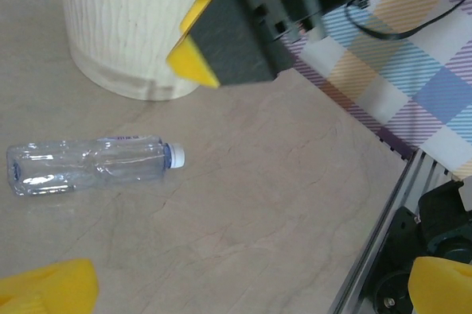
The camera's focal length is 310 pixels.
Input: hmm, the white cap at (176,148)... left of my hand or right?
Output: left
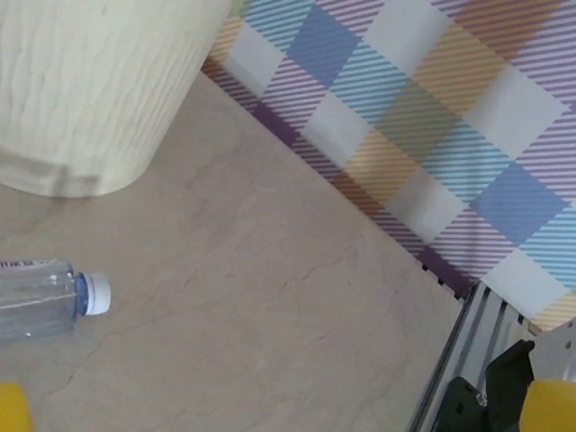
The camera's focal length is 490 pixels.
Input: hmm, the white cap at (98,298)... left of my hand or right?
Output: left
